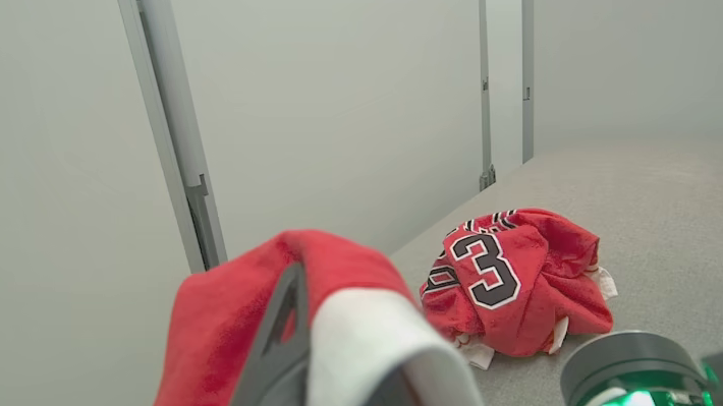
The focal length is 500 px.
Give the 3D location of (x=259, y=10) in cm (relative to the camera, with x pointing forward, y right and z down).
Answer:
(81.6, -16.5, -31.0)

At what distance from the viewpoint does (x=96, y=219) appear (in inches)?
24.48

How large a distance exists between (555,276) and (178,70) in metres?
0.56

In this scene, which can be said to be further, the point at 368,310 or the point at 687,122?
the point at 687,122

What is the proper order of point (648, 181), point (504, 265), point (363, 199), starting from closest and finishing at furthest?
1. point (504, 265)
2. point (648, 181)
3. point (363, 199)

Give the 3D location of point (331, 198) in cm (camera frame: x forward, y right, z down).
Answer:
(101.4, -6.0, -0.8)

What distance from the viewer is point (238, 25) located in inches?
30.91

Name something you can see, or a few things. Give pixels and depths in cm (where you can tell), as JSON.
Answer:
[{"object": "grey seat", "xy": [699, 217], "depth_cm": 70.1}, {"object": "cloth", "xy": [211, 350]}]

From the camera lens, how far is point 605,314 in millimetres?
458

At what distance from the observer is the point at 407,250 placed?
0.77 m

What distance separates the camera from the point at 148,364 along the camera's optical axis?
696 millimetres

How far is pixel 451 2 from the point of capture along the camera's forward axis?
1.34 m

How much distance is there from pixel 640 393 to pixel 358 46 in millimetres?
974

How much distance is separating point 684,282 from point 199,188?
64.1 cm

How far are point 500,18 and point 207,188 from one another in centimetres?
106.7

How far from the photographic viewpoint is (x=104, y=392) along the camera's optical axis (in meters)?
0.64

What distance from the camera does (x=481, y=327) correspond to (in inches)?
17.44

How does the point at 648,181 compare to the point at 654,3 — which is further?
the point at 654,3
